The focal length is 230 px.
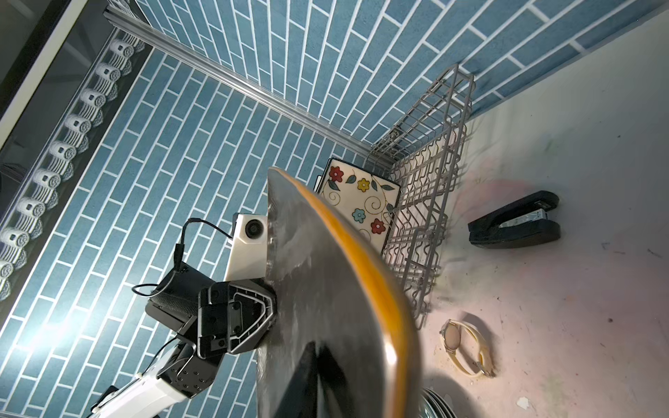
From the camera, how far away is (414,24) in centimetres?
38.4

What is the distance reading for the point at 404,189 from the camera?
2.104 ft

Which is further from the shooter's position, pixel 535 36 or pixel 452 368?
pixel 535 36

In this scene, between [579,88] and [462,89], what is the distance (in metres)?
0.192

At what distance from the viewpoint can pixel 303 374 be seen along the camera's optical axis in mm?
75

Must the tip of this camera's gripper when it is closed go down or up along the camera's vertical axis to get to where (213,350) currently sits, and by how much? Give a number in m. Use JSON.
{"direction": "down", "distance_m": 0.076}

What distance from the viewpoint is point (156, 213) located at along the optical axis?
676mm

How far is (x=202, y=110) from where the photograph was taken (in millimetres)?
718

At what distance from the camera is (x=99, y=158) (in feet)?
2.144

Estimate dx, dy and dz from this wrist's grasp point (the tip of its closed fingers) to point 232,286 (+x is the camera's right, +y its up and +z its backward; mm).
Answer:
(-102, -13, -133)

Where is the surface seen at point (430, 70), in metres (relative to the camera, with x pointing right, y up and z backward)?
(0.178, 0.262, -0.453)

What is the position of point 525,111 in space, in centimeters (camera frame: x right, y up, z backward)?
(28.4, 14.8, -35.6)

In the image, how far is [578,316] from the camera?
0.213 meters

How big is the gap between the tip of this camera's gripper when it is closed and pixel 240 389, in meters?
0.802

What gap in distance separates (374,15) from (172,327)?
1.739 ft

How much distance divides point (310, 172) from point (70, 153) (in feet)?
2.131

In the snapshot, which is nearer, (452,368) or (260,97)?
(452,368)

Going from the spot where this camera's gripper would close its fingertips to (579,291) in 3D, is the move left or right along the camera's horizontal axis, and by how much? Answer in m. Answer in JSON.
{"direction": "right", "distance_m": 0.226}

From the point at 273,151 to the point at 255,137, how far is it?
0.066 m

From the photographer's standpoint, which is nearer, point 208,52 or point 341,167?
point 341,167

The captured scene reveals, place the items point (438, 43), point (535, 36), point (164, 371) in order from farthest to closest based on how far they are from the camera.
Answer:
point (438, 43)
point (535, 36)
point (164, 371)

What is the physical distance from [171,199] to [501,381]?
81.9cm

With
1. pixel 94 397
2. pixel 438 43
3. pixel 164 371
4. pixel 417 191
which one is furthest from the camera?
pixel 94 397

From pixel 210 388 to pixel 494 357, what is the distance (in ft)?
2.498

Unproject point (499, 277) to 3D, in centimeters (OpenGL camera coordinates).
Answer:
(20.4, -7.2, -29.7)

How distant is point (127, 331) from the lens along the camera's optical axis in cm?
64.0

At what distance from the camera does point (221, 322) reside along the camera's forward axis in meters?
0.230
